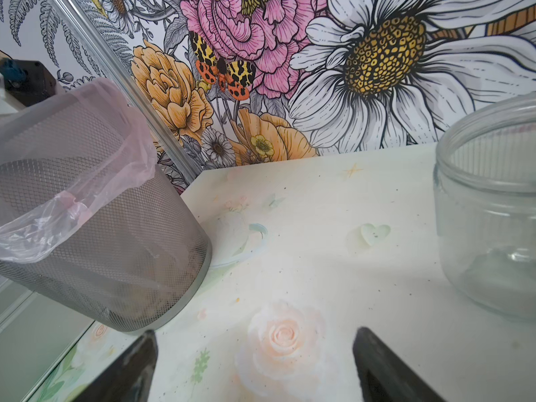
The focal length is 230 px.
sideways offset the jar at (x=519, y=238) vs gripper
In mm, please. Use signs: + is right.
134
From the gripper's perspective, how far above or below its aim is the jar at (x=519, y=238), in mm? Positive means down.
-25
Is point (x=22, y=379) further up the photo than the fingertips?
no
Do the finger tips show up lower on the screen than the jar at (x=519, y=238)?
yes
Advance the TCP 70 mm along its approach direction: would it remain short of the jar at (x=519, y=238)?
no
